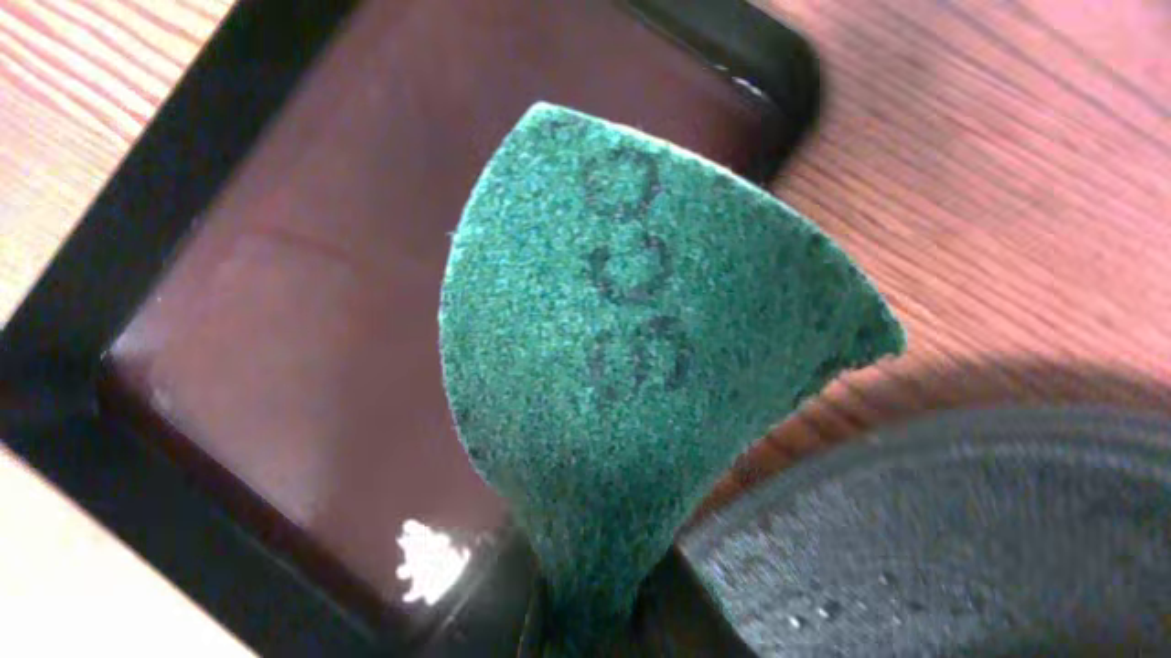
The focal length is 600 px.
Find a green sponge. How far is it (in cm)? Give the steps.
Position in the image: (655, 311)
Edge pixels: (476, 466), (757, 189)
Size in the image = √((757 − 476)² + (466 − 189)²) = 395 px
Real size ≈ 4.8 cm
Depth = focal length × real size / size in the image = 600 × 4.8 / 395 = 7.3 cm
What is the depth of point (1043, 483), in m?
0.21
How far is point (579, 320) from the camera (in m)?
0.07
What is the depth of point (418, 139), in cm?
23.6
